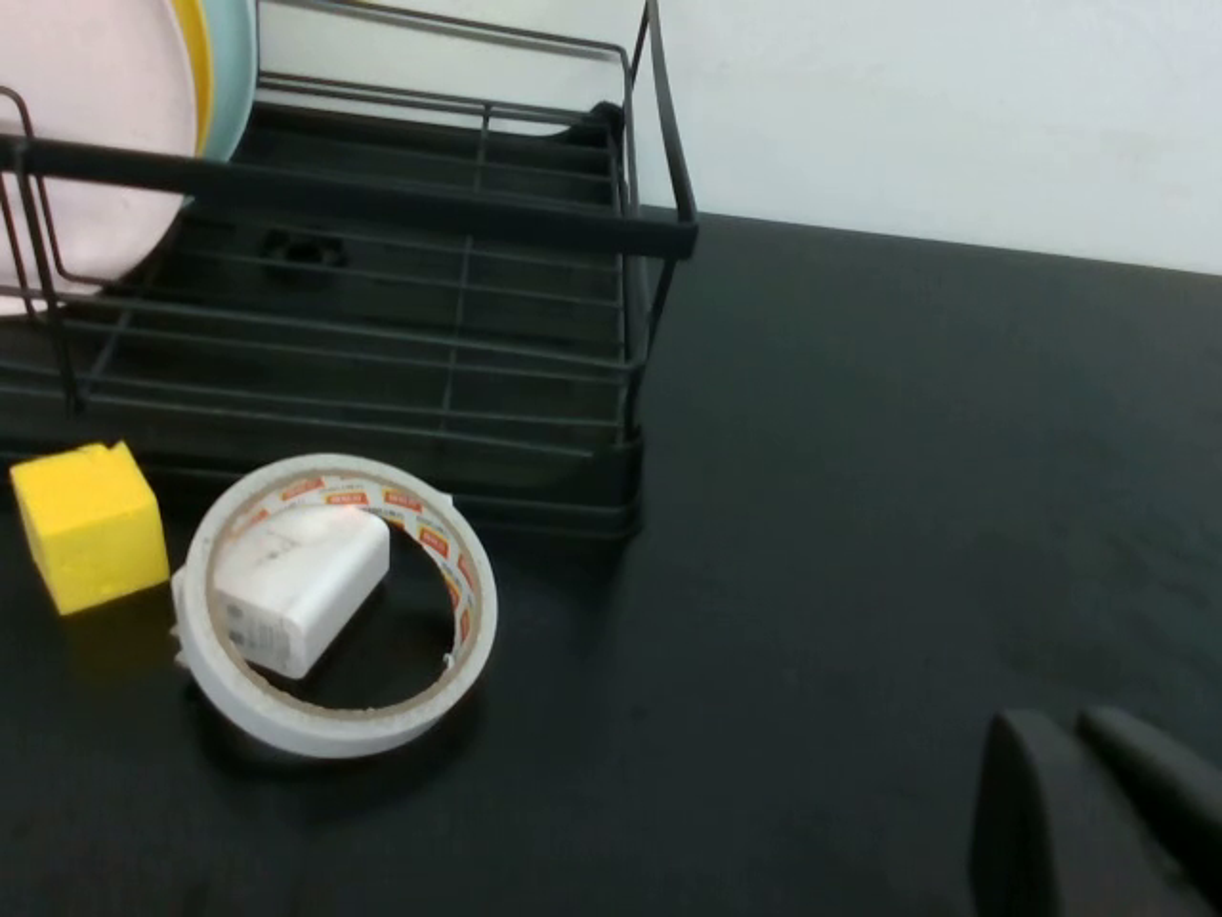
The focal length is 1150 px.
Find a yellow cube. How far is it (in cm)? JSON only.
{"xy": [90, 516], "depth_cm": 37.5}
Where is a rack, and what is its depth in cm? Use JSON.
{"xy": [413, 291], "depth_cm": 54.5}
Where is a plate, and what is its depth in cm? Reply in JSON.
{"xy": [100, 67], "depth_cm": 46.4}
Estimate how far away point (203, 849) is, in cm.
33.3
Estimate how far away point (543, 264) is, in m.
0.583
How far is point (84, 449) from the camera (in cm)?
39.6
